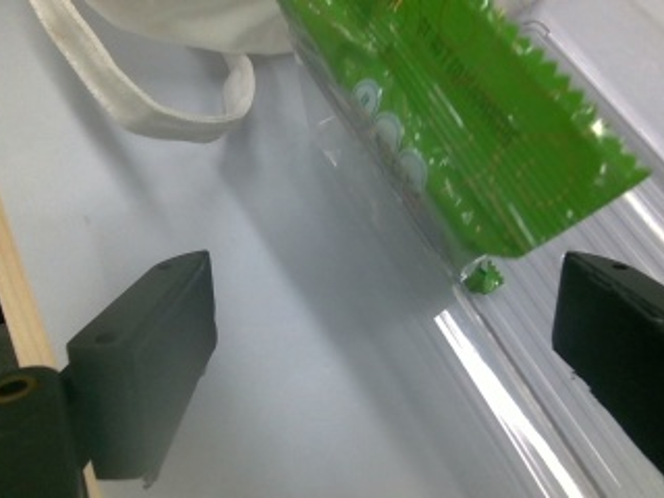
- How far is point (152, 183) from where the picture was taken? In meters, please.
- 0.237 m.
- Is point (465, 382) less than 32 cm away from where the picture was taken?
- Yes.
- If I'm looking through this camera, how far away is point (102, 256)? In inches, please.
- 8.9 in.
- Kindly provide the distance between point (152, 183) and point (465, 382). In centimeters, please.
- 18.2 cm.
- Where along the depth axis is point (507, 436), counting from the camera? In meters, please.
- 0.184 m.
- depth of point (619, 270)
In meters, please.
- 0.083 m.
